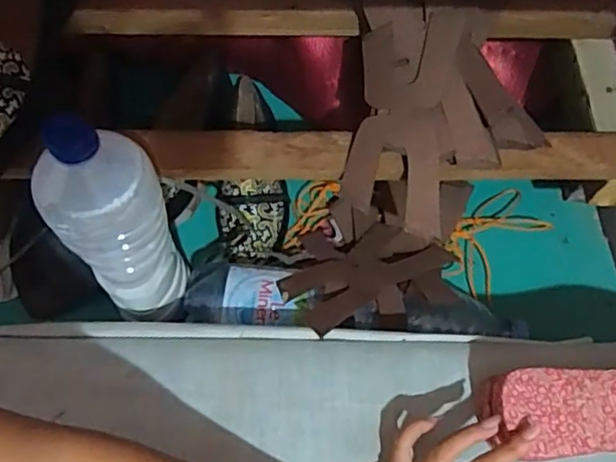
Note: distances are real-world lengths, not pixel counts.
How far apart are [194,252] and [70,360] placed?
0.243 m

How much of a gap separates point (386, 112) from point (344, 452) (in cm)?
27.3

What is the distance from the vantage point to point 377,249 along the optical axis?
0.657 metres

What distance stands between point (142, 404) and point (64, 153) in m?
0.207

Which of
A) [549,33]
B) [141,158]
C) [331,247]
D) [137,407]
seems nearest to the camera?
[141,158]

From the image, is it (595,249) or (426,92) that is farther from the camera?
(595,249)

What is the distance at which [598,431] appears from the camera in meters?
0.432

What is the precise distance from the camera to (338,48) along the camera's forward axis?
63.6cm

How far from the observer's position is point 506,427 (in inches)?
17.01

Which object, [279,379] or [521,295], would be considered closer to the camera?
[279,379]

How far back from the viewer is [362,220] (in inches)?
26.91

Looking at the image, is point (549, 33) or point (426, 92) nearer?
point (426, 92)

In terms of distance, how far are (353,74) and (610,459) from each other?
0.434m

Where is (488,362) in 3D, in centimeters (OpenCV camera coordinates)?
(14.7, 10.5, 50.5)

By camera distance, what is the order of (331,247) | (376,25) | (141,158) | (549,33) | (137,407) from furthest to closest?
1. (331,247)
2. (549,33)
3. (376,25)
4. (137,407)
5. (141,158)

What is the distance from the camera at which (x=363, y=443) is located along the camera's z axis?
0.480 meters

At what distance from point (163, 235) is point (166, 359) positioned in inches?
3.89

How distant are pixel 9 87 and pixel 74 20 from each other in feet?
0.423

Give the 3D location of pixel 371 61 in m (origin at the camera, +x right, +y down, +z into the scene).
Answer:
(0.058, -0.154, 0.537)

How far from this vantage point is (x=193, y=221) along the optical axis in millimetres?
719

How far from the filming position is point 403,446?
440 millimetres

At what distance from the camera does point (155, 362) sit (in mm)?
502

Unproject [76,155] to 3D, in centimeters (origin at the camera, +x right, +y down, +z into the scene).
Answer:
(-14.9, -5.0, 39.9)
